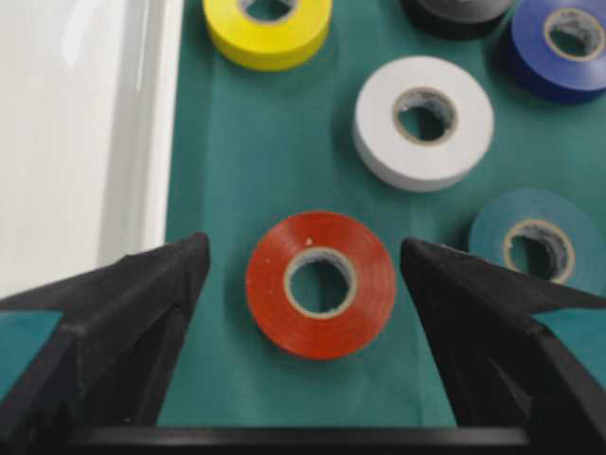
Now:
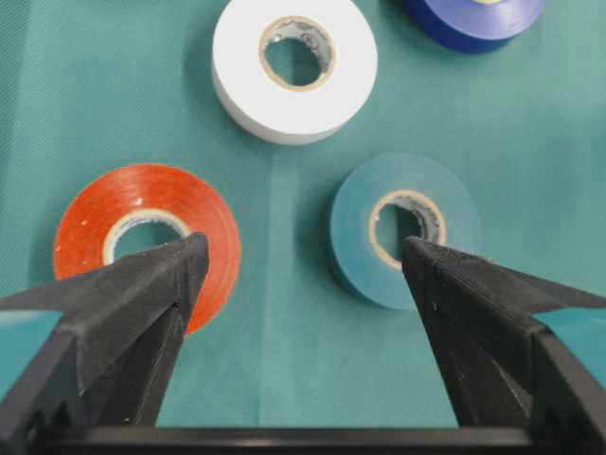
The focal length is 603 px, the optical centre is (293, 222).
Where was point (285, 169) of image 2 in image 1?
[422, 212]
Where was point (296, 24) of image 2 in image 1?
[421, 94]
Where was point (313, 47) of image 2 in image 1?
[436, 112]
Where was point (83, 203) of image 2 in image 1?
[266, 244]
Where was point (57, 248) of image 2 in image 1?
[248, 282]
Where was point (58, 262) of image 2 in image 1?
[249, 293]
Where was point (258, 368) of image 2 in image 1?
[417, 382]
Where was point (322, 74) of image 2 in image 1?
[446, 130]
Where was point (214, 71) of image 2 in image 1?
[358, 136]
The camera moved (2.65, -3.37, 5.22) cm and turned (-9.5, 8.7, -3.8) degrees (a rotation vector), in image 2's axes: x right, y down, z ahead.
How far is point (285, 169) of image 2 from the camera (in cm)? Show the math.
In image 1: (422, 212)
Lens distortion: small
Corrected for the turn = (422, 212) rotated by (9.5, -8.7, 3.8) degrees = (333, 118)
Disparity in y = 118 - 169 = -51 px
Pixels from centre = 118 - 222 = -104 px
Depth = (focal length * move down - pixels from centre * move ahead) / disparity = (603 * (-3.37) - (-104) * 5.22) / (-51) = (-2032.11 - (-542.88)) / (-51) = -1489.23 / (-51) = 29.2 cm
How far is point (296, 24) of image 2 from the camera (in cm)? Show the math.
In image 1: (421, 94)
Lens distortion: small
Corrected for the turn = (421, 94) rotated by (9.5, -8.7, 3.8) degrees = (343, -5)
Disparity in x = 343 - 296 = 47 px
Pixels from centre = 343 - 293 = 50 px
Depth = (focal length * move right - pixels from centre * move ahead) / disparity = (603 * 2.65 - 50 * 5.22) / 47 = (1597.95 - 261) / 47 = 1336.95 / 47 = 28.4 cm
